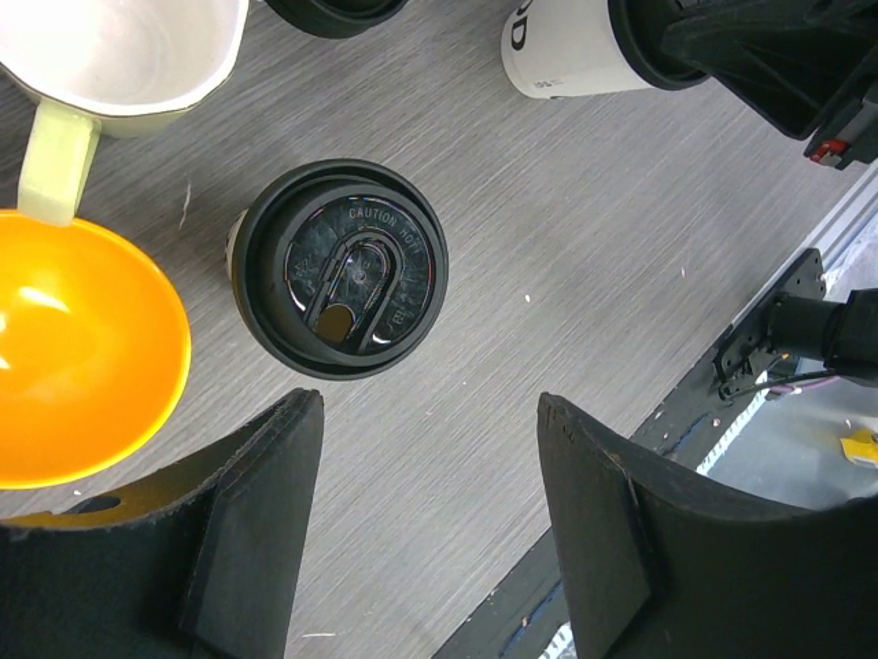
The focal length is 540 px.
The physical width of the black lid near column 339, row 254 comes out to 83 mm.
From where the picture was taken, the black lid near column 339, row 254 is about 200 mm away.
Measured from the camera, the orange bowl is 248 mm away.
